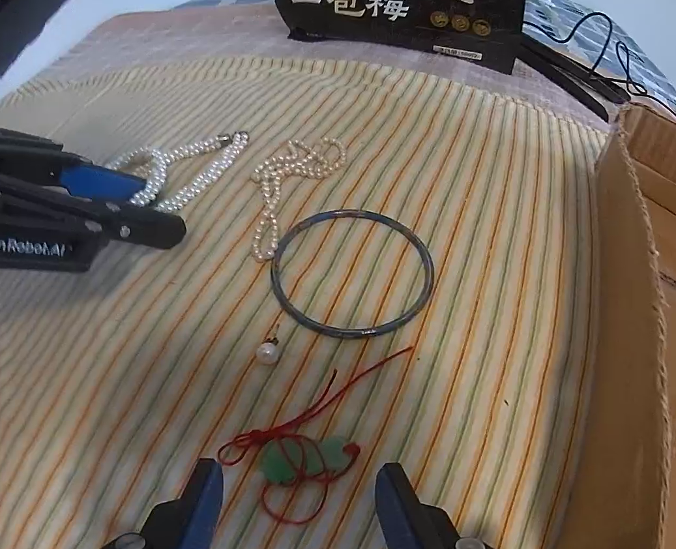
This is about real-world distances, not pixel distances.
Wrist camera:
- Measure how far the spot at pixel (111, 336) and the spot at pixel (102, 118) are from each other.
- roughly 235 mm
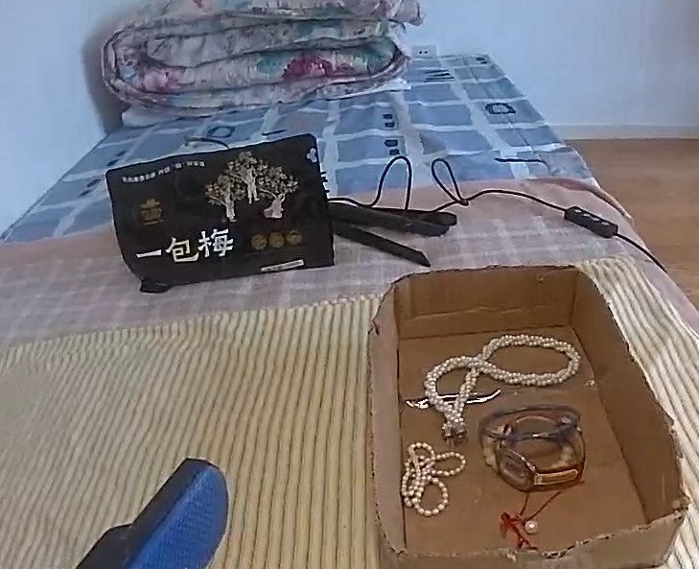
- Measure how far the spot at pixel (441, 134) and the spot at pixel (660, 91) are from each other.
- roughly 1161 mm
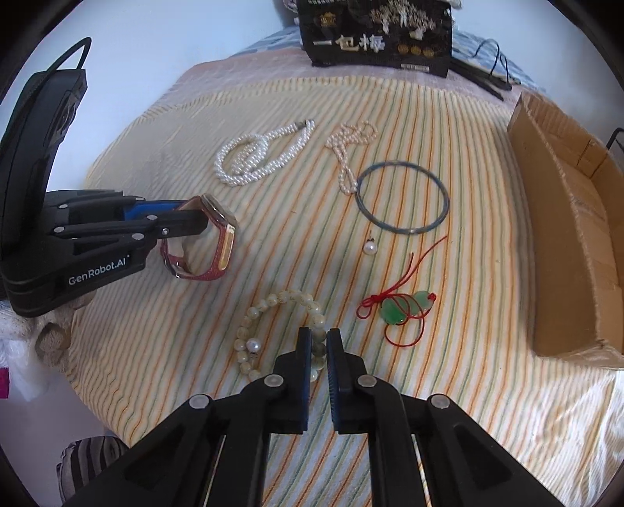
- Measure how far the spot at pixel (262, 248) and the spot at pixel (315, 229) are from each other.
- roughly 38 mm
